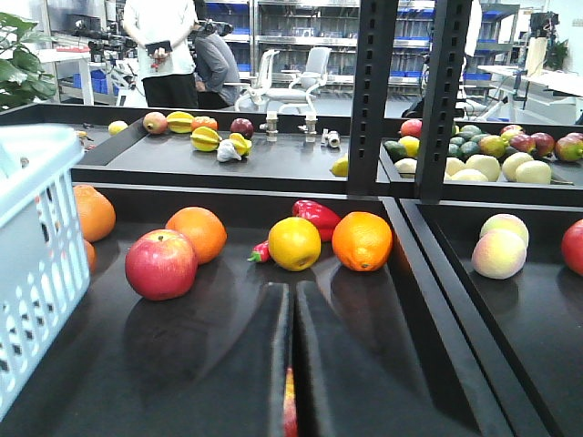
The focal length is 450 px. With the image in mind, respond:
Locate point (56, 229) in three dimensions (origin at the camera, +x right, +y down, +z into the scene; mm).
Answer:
(-231, 24, 453)

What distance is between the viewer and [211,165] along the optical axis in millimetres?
1241

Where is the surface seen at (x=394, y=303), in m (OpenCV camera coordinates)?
(0.150, 0.139, 0.635)

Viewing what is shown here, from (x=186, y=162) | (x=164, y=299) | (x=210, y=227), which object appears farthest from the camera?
(x=186, y=162)

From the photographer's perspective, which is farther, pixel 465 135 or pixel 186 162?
pixel 465 135

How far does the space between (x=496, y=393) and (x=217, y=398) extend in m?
0.40

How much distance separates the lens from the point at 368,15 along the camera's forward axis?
740mm

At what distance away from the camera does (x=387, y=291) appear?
26.17 inches

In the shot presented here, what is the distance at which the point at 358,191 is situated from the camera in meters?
0.86

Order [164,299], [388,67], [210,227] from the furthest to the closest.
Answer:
[388,67] > [210,227] > [164,299]

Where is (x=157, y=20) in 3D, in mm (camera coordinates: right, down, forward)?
(-803, -1135, 2775)

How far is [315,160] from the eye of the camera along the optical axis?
1.31m

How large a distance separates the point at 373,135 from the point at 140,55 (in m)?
2.48

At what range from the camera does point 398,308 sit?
0.63 metres

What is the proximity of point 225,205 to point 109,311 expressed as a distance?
1.033 feet

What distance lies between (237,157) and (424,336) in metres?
0.85

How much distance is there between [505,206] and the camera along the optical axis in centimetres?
82.5

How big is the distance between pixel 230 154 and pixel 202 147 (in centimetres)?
14.5

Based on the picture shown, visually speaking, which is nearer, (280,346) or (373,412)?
(373,412)

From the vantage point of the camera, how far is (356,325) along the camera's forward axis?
587 mm

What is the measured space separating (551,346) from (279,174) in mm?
757

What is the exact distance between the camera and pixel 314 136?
1503mm

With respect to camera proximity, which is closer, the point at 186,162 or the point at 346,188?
the point at 346,188
